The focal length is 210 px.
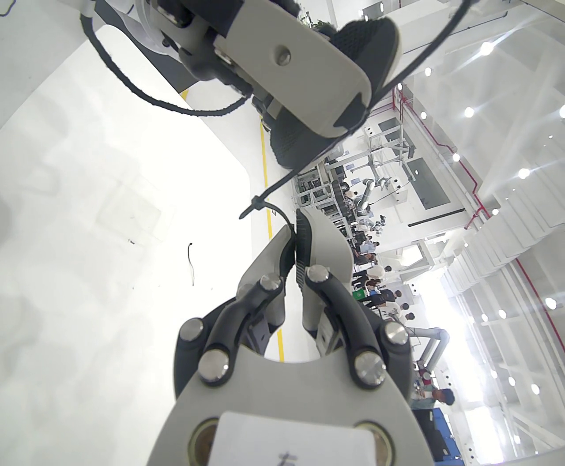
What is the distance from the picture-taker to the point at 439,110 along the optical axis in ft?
18.043

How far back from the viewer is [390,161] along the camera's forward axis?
216.30 inches

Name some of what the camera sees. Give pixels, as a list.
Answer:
- zip tie (259, 204)

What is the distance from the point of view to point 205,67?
81 mm

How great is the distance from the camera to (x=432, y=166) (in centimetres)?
581.4

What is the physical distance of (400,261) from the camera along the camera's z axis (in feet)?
19.139

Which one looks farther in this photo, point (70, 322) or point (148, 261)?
point (148, 261)

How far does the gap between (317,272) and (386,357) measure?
37 millimetres

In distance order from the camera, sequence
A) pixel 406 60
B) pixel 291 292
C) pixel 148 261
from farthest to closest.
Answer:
pixel 406 60 → pixel 291 292 → pixel 148 261

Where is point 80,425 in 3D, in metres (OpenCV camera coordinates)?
(-0.250, 0.239, 0.210)

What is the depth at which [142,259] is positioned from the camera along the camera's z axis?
36.1cm

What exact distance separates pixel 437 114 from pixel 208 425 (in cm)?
736.5

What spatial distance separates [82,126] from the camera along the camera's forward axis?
0.318m

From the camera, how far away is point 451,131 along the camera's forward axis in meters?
5.305

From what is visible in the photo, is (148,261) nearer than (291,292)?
Yes

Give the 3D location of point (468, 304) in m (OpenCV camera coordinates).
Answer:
(4.770, 2.183, 5.550)

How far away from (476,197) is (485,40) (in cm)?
332.8

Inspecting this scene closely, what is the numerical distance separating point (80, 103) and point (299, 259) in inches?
18.52
